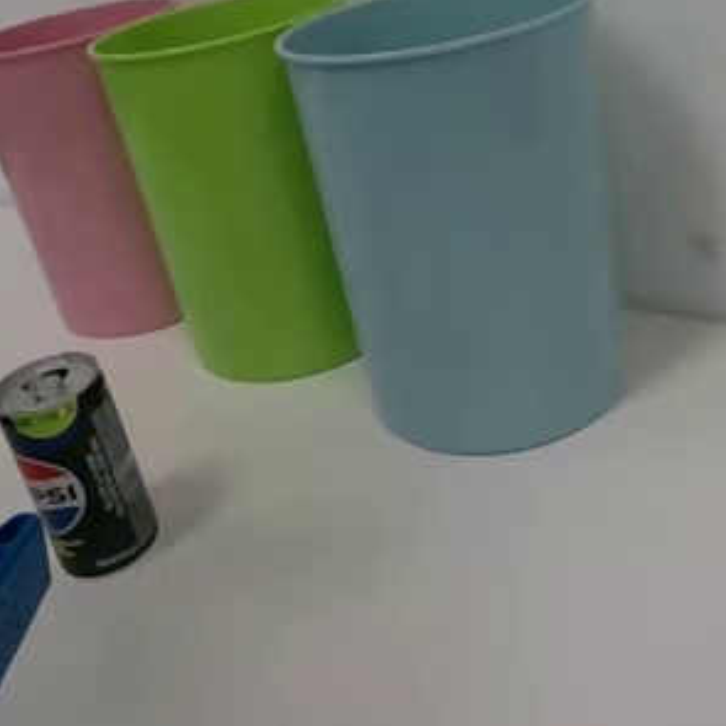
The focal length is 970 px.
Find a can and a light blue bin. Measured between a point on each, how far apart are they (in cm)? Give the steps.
Can: at (72, 451), depth: about 45.5 cm
Light blue bin: at (461, 178), depth: about 45.3 cm
Offset in the image plane: about 22.3 cm
Depth offset = 45.5 - 45.3 = 0.2 cm
Straight-line distance = sqrt(offset in the image plane^2 + depth offset^2) = sqrt(22.3^2 + 0.2^2) = 22.3 cm
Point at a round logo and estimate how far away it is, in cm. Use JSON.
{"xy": [55, 493], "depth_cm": 46.3}
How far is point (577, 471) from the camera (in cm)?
49.8
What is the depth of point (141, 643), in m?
0.441
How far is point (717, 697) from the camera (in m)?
0.361
